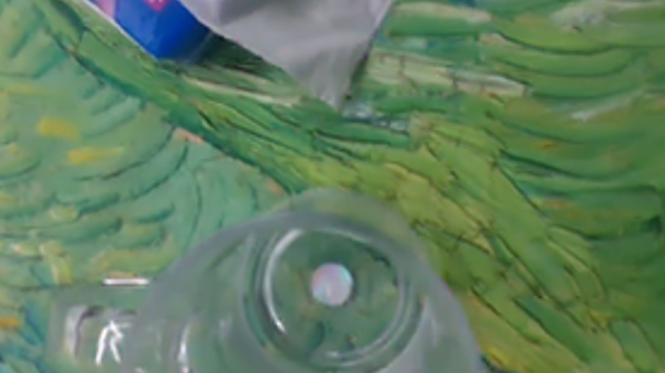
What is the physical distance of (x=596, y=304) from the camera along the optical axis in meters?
0.39

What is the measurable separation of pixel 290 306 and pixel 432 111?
8.8 cm

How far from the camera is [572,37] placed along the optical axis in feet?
1.26

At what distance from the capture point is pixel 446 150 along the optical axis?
0.39 m

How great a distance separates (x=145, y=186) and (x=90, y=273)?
3.9 cm

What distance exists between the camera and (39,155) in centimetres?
40.3

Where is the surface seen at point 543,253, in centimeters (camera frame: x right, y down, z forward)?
(7.5, 2.4, 39.4)

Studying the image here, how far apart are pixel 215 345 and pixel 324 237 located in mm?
57

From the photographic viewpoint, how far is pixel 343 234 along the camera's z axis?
0.40 metres

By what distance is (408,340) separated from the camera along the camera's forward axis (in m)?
0.40

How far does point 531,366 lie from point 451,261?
0.05 meters

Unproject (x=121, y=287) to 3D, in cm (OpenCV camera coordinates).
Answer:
(-7.8, 3.7, 40.6)

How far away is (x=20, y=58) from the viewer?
1.313ft

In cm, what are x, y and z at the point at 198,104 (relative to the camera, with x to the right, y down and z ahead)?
(-4.9, -3.0, 39.7)

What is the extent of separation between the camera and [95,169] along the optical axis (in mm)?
402

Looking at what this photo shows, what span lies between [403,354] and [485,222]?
2.23 inches

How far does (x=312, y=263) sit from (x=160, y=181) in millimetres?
63

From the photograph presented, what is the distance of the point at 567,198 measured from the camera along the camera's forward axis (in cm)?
39.1
